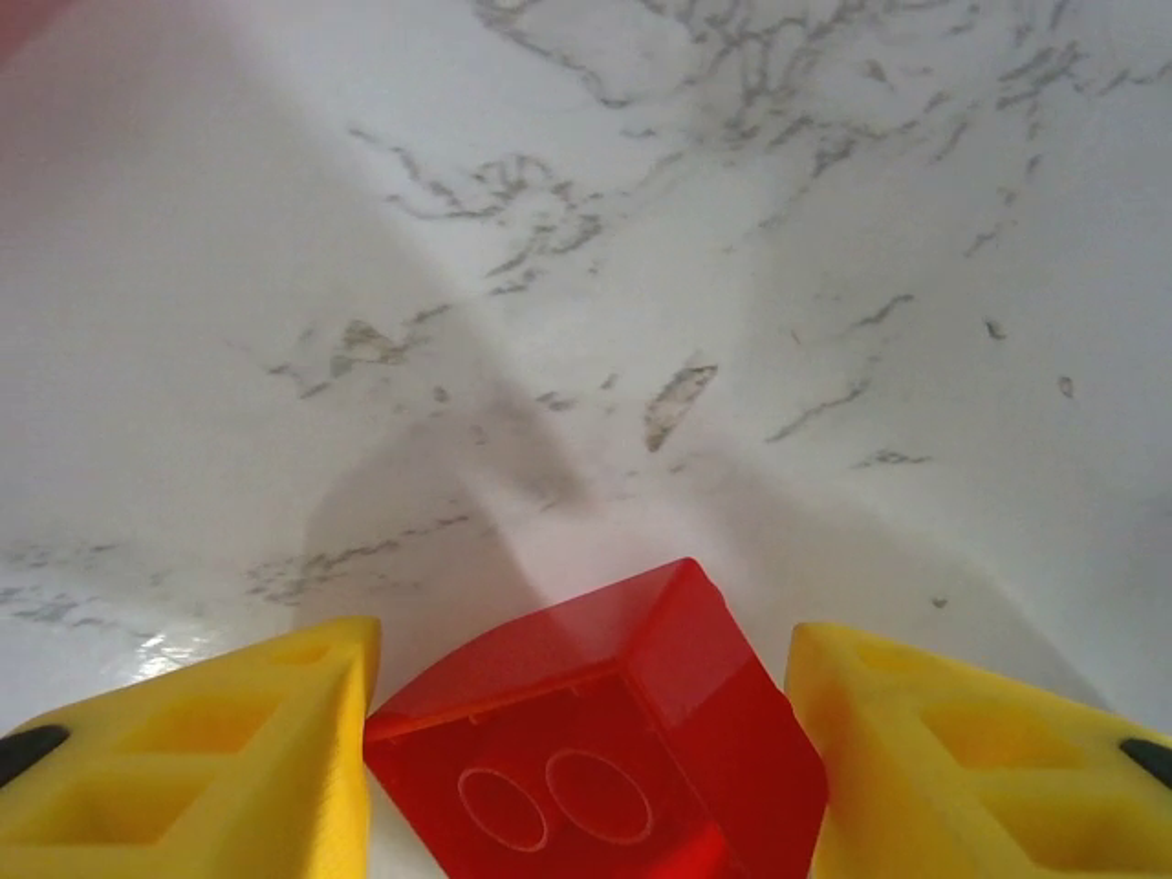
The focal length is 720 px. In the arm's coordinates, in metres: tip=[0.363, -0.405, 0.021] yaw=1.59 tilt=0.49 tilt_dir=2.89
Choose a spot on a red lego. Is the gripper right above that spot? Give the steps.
Red lego: at (608, 737)
Going straight down, the gripper lands at: (590, 659)
Offset right in the picture ≈ 0.000 m
Offset up in the picture ≈ -0.004 m
Picture right, in the arm's axes = (cos(yaw), sin(yaw)) = (cos(1.59), sin(1.59)) = (-0.019, 1.000)
Picture up, in the arm's axes = (-sin(yaw), cos(yaw)) = (-1.000, -0.019)
Move = offset right × picture right + offset up × picture up = 0.000 × (-0.019, 1.000) + (-0.004) × (-1.000, -0.019) = (0.004, 0.000) m
New position = tip + move = (0.363, -0.405) + (0.004, 0.000) = (0.367, -0.405) m
Distance to move = √(0.004² + 0.000²) = 0.004 m
Lined up (within 0.02 m)? 0.004 < 0.02, so yes
